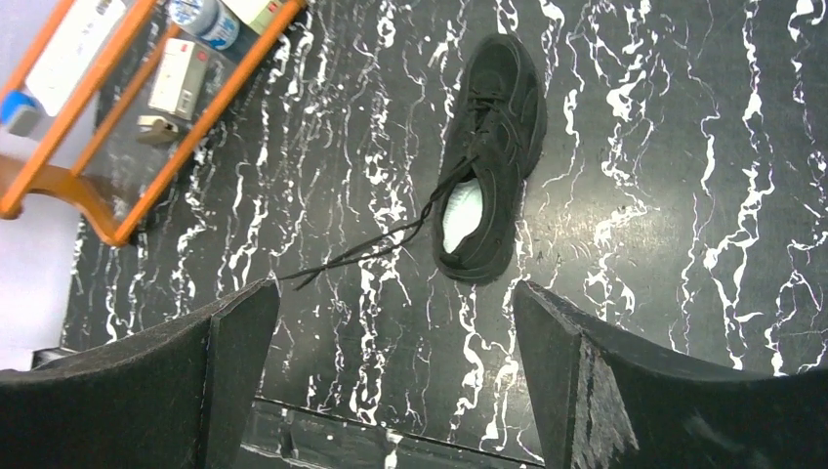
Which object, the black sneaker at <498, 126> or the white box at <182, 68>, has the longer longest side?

the black sneaker

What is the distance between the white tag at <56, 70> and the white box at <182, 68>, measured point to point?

15.0 centimeters

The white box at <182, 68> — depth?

63.0 centimeters

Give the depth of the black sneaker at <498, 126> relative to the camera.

43.9 centimeters

